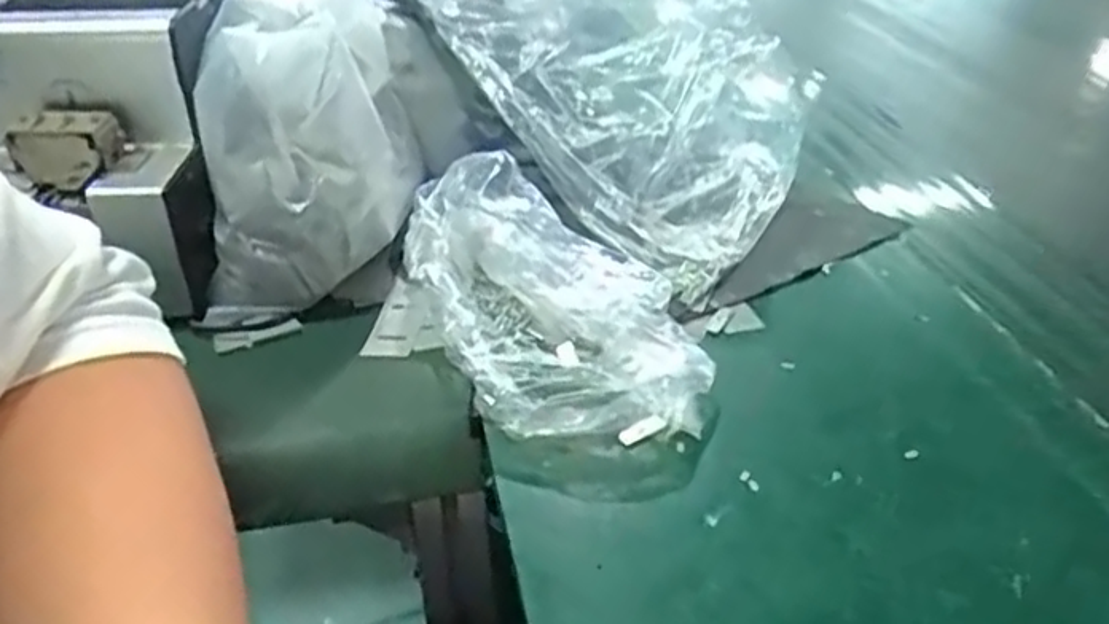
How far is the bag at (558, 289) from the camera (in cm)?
47.4
